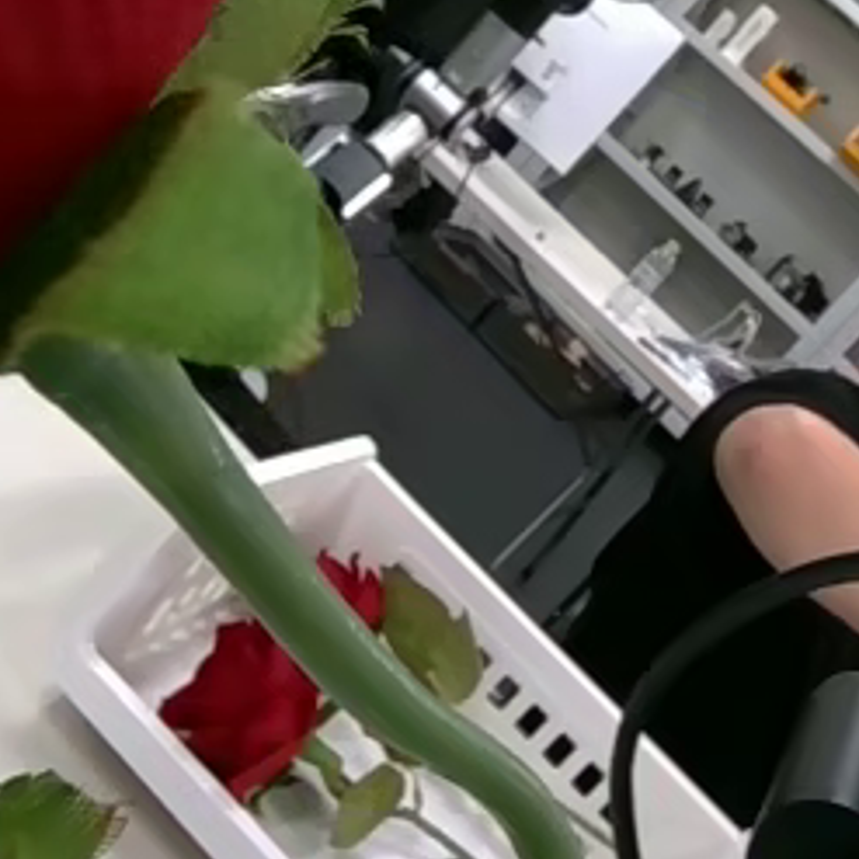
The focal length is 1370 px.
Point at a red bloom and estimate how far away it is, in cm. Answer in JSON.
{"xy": [248, 707], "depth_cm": 67.7}
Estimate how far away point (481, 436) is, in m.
4.299
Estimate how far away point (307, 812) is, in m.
0.724
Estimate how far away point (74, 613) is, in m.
0.650
